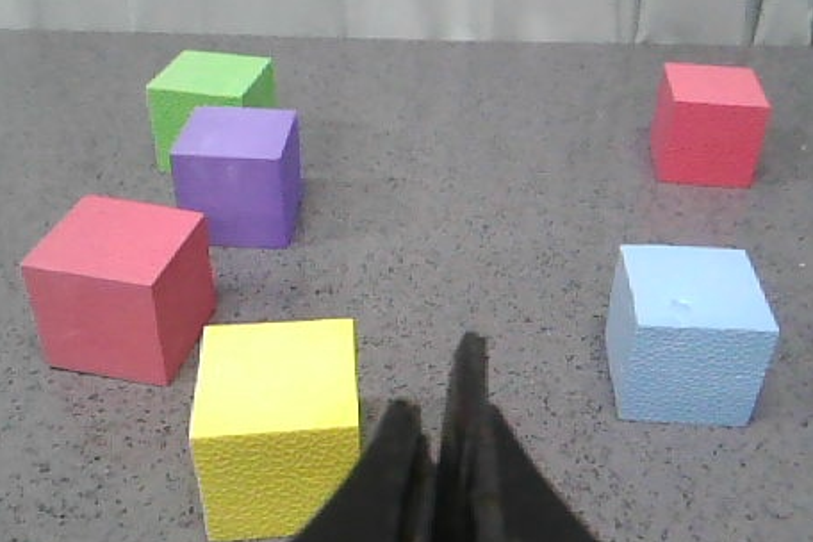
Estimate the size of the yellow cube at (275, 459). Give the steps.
Real size ≈ 8.3 cm
Endpoints: (269, 324), (279, 536)
Size in the image = √((279 - 269)² + (536 - 324)²) = 212 px
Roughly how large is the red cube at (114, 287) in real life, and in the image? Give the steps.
Real size ≈ 9.0 cm
Endpoints: (22, 272), (214, 304)
Size in the image = √((214 - 22)² + (304 - 272)²) = 195 px
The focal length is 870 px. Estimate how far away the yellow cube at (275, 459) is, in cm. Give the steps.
Depth = focal length × real size / size in the image = 870 × 8.3 / 212 = 34.1 cm
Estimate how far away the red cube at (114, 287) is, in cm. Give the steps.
Depth = focal length × real size / size in the image = 870 × 9.0 / 195 = 40.2 cm
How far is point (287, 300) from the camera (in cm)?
46.8
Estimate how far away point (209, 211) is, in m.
0.490
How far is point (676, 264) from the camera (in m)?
0.408
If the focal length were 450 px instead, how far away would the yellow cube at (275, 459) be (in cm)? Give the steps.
Depth = focal length × real size / size in the image = 450 × 8.3 / 212 = 17.6 cm
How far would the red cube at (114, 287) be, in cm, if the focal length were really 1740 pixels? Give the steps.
Depth = focal length × real size / size in the image = 1740 × 9.0 / 195 = 80.3 cm
